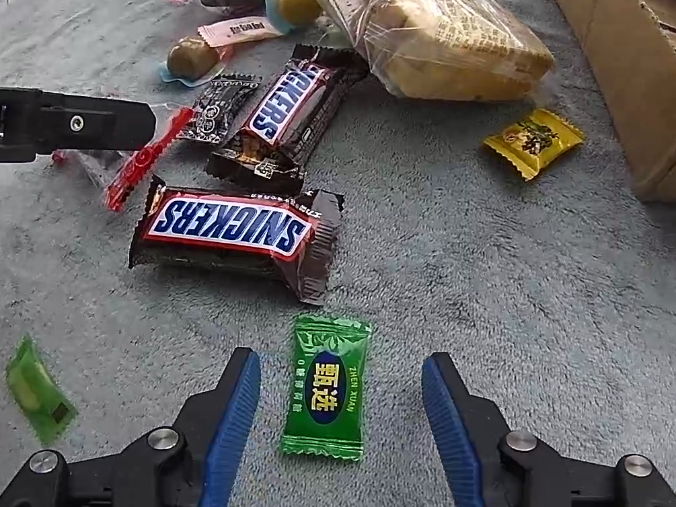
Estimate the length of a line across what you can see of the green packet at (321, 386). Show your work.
Actual size ≈ 2.2 cm
Opposite edges: (292, 383), (361, 391)
Apparent size = √((361 − 292)² + (391 − 383)²) = 69 px
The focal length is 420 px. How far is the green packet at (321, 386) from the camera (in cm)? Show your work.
Distance = focal length × actual size / apparent size = 420 × 2.2 / 69 = 13.4 cm
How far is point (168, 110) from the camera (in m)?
0.183
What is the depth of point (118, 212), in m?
0.166
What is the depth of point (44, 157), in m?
0.188
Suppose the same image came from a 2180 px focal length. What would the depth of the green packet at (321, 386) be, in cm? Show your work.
Distance = focal length × actual size / apparent size = 2180 × 2.2 / 69 = 69.5 cm
